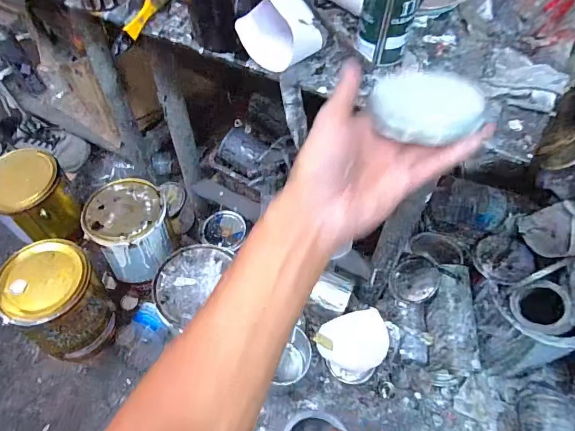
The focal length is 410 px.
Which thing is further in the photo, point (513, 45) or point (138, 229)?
point (138, 229)

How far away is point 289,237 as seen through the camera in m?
0.279

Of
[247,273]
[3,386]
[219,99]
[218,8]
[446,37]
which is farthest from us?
[219,99]

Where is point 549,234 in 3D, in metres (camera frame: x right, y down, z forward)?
(0.399, 0.028, 0.674)

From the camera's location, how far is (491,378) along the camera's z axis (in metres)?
0.789

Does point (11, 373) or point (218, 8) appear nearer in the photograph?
point (218, 8)

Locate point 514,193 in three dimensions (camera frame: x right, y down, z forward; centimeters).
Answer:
(37.0, -3.7, 71.4)

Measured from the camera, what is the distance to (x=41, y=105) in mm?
1007

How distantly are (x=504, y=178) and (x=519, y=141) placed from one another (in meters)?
0.368

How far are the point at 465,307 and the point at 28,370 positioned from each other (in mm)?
835

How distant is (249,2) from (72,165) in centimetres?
77.9

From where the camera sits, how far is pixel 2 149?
0.957m

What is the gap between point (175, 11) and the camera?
1.690 feet

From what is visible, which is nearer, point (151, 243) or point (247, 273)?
point (247, 273)

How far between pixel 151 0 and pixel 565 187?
65.9 cm

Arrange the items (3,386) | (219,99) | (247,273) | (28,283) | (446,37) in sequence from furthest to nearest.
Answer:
1. (219,99)
2. (3,386)
3. (28,283)
4. (446,37)
5. (247,273)

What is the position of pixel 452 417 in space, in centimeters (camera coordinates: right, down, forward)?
(28.8, 35.7, 76.0)

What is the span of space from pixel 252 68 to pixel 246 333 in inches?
12.38

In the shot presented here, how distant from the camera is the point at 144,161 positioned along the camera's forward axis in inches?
35.65

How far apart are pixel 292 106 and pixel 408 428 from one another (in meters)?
0.622

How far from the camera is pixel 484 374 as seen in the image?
0.792 m

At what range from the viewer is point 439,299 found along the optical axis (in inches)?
29.66

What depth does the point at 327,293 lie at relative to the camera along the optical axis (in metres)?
0.788
